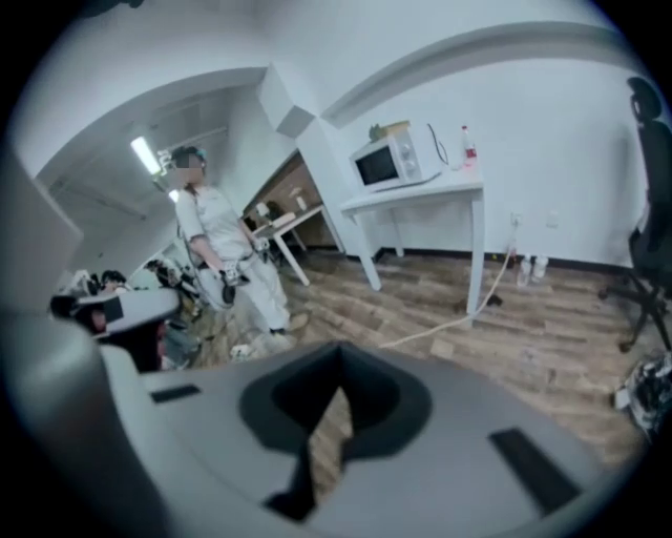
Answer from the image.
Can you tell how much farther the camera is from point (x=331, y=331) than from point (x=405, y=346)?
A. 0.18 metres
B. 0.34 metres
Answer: B
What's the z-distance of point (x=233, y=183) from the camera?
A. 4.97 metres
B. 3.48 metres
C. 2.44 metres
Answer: B
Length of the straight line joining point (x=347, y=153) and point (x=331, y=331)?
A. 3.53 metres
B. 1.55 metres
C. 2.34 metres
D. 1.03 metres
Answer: B
